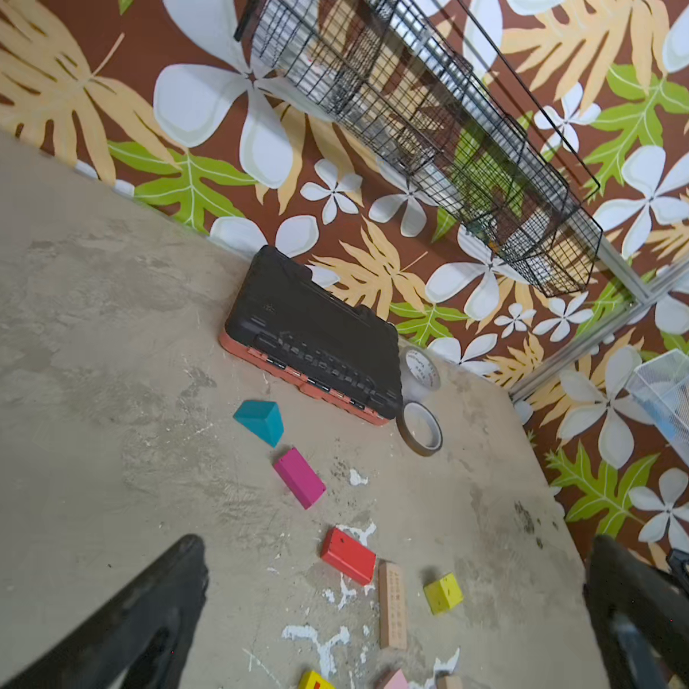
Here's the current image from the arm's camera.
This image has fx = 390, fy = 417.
What is the distance that the fingertips are from the red block located at (x=342, y=551) in inches?
About 14.2 inches.
How far away is the pink brick located at (x=292, y=467) from the hand's fingertips in inches?
I'd put it at 14.5 inches.
